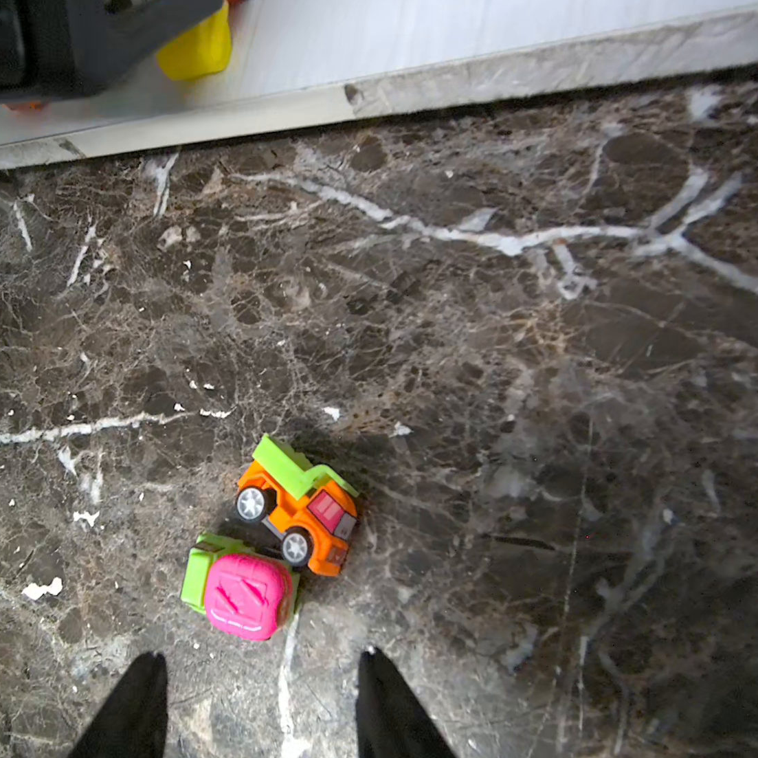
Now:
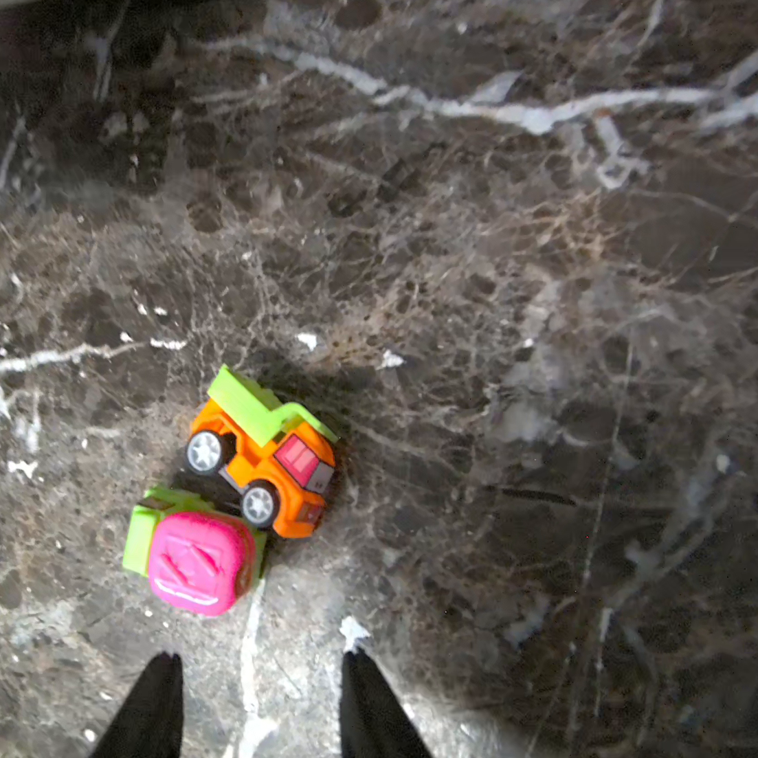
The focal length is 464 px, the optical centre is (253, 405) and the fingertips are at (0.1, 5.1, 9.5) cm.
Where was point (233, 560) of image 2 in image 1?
[275, 593]
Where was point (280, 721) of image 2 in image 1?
[312, 740]
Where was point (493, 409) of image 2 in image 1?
[484, 471]
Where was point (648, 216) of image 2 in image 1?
[598, 321]
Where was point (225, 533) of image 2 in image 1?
[268, 571]
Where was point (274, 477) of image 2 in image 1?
[308, 525]
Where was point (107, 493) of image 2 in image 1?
[161, 539]
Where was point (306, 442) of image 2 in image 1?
[333, 497]
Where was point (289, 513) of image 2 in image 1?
[321, 554]
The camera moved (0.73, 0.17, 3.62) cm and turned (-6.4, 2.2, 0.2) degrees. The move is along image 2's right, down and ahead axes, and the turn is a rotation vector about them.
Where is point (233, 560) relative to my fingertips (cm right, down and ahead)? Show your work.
In image 1: (275, 593)
Lens distortion: small, but non-square pixels can throw off triangulation
Estimated depth: about 12.9 cm
Right of the camera: about -0.6 cm
Down from the camera: about 4.0 cm
From the fingertips = (right, down, depth) - fingertips = (-0.6, 4.0, 12.9) - (0.1, 5.1, 9.5) = (-0.7, -1.1, 3.4) cm
Between the fingers? no
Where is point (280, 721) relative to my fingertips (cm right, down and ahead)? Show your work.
In image 1: (312, 740)
Lens distortion: small
Corrected for the turn = (312, 740) rotated by (6.4, -2.2, -0.2) degrees = (292, 665)
Shift in y = 665 - 721 = -56 px
Pixels from centre = 665 - 405 = 260 px
Depth = (focal length * move down - pixels from centre * move ahead) / shift = (464 * 0.17 - 260 * 3.62) / (-56) = (78.88 - 941.2) / (-56) = -862.32 / (-56) = 15.4 cm
Right of the camera: about 0.9 cm
Down from the camera: about 9.8 cm
From the fingertips = (right, down, depth) - fingertips = (0.9, 9.8, 15.4) - (0.1, 5.1, 9.5) = (0.8, 4.7, 5.9) cm
Between the fingers? no
